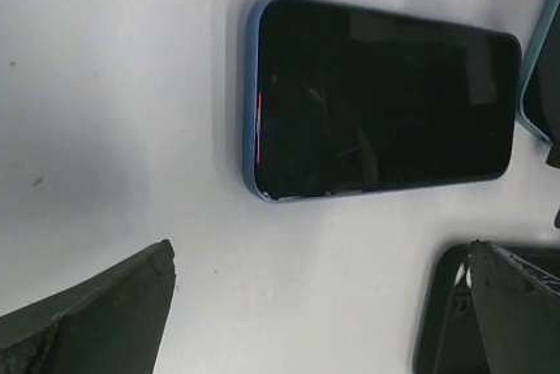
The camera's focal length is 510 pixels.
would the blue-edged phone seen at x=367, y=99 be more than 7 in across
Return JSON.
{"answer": false}
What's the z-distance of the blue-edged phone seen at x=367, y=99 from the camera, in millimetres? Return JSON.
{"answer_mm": 197}
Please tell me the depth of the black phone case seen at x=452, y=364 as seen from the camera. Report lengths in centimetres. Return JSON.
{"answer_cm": 26.0}
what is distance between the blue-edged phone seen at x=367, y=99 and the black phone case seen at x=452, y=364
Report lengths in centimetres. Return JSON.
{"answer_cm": 14.8}
